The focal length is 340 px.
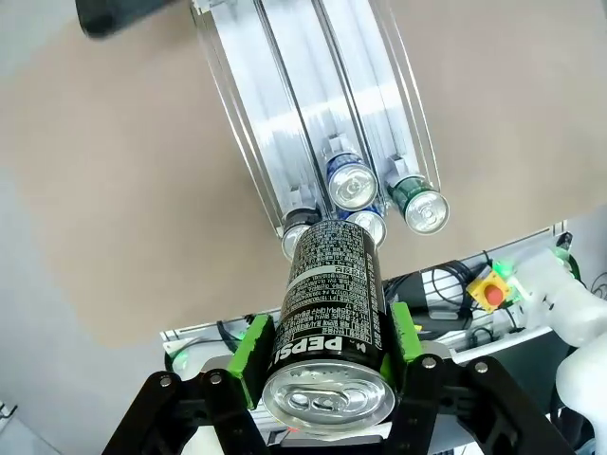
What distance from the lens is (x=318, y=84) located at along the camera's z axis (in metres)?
0.443

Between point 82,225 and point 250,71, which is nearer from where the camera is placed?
point 250,71

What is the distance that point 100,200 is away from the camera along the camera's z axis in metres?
0.520

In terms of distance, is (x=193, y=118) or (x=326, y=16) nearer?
(x=326, y=16)

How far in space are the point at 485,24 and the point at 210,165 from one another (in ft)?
1.551

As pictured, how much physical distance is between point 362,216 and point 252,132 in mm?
212

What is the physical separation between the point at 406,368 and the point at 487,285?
0.655m

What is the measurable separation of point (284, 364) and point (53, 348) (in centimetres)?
257.8

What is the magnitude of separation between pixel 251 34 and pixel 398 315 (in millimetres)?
430

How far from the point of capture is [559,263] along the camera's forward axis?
0.621 meters

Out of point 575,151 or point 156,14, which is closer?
point 156,14

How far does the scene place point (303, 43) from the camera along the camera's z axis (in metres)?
0.421

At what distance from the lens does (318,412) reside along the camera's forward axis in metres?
0.118

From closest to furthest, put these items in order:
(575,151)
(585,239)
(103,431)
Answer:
(575,151), (585,239), (103,431)

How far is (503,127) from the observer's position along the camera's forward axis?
45.7cm

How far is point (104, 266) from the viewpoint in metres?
0.569

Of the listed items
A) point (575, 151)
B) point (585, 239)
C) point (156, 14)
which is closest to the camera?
point (156, 14)

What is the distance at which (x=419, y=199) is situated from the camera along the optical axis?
35.9 cm

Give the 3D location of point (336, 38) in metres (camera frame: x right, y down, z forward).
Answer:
(0.045, -0.264, 0.417)

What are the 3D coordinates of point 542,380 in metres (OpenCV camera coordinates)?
(0.685, 0.426, 0.752)

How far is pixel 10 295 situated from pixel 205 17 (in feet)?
7.823

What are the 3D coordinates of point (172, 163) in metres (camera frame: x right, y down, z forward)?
(-0.200, -0.105, 0.495)

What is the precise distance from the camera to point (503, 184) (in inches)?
19.31
